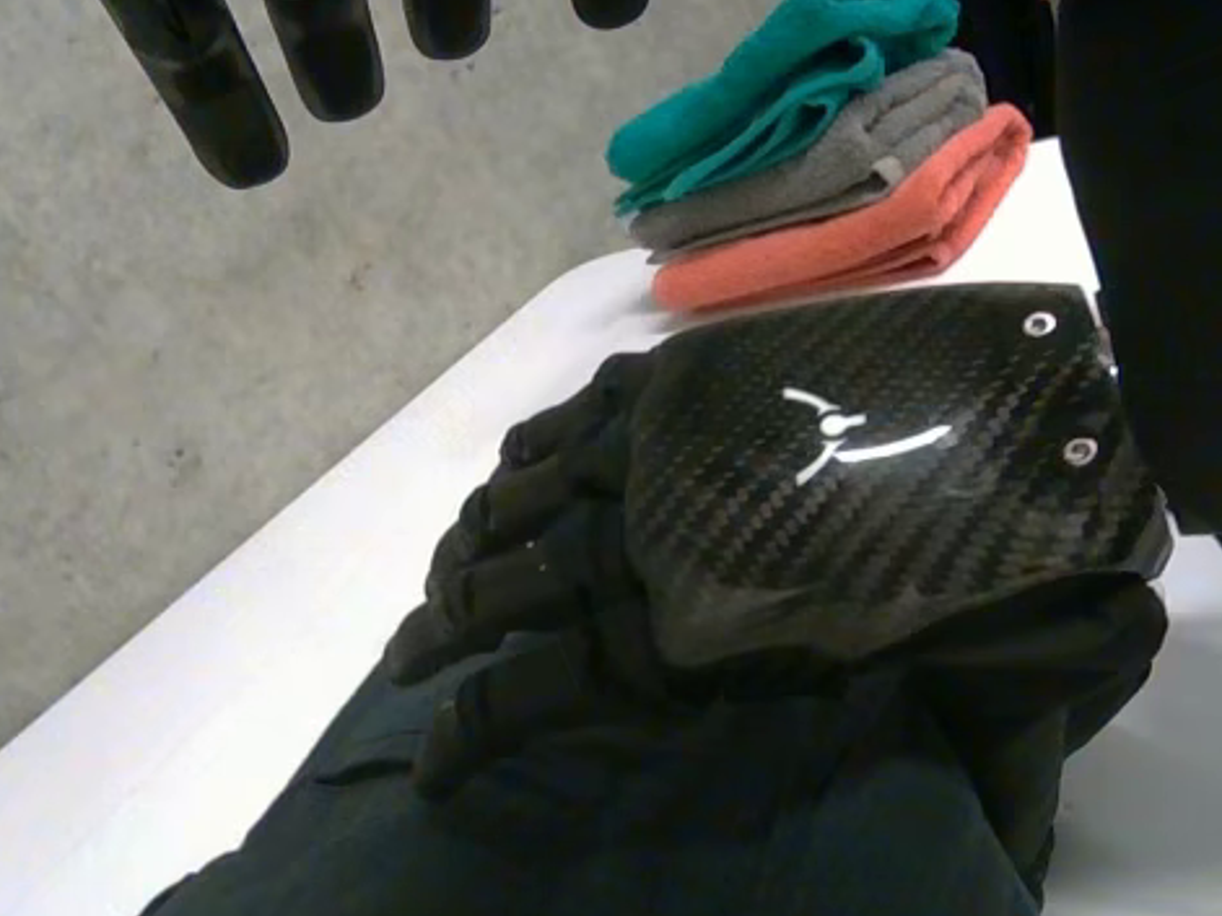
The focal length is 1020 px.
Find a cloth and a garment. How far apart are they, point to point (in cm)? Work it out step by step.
Cloth: at (852, 27), depth ≈ 54.4 cm
Garment: at (896, 120), depth ≈ 57.9 cm
Difference in the image plane ≈ 5.1 cm
Depth difference = 57.9 - 54.4 = 3.5 cm
Total distance = √(difference in the image plane² + depth difference²) = √(5.1² + 3.5²) = 6.2 cm
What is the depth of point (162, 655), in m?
0.600
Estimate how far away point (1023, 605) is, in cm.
16.7
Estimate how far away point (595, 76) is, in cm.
107.1
